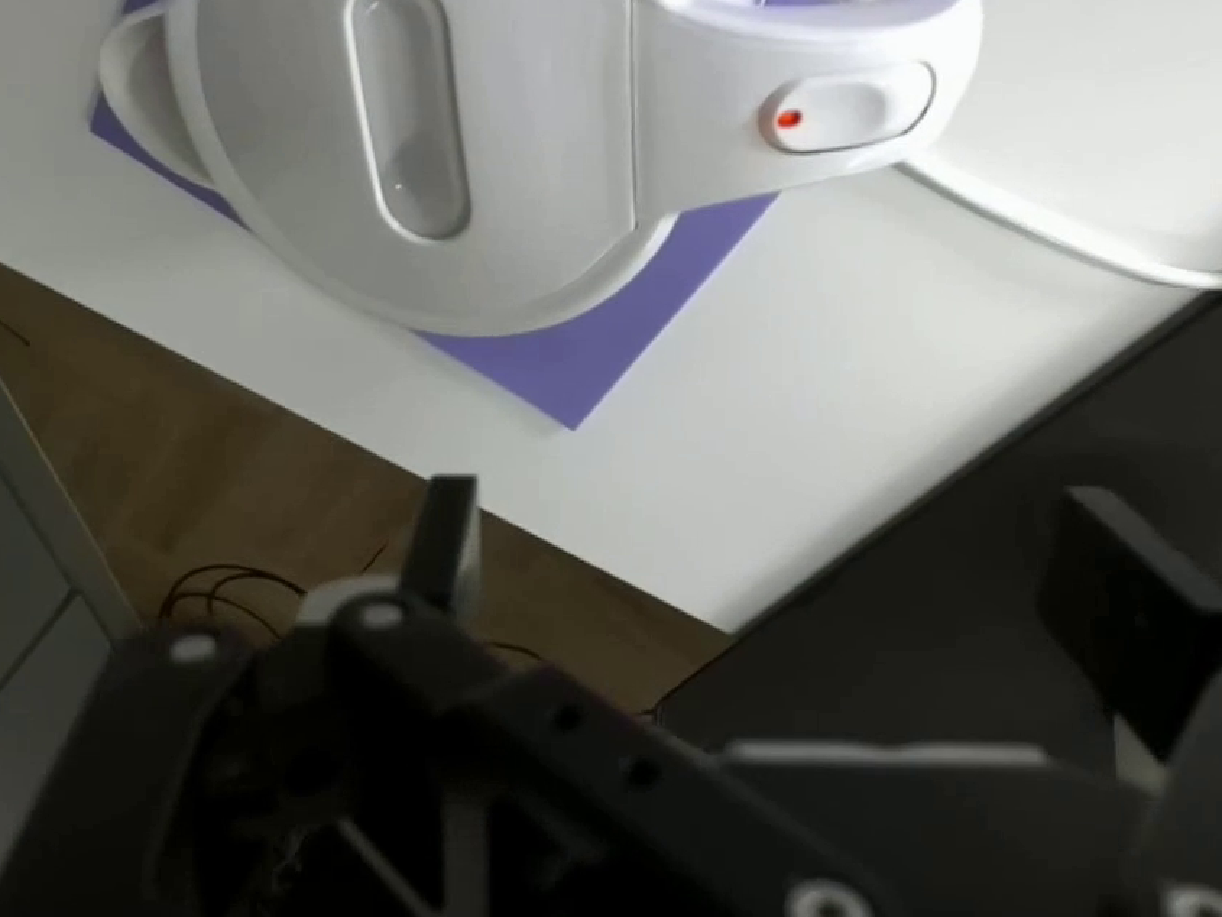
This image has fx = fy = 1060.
<question>What's the actual width across the switch at [835, 112]?</question>
<answer>1.6cm</answer>
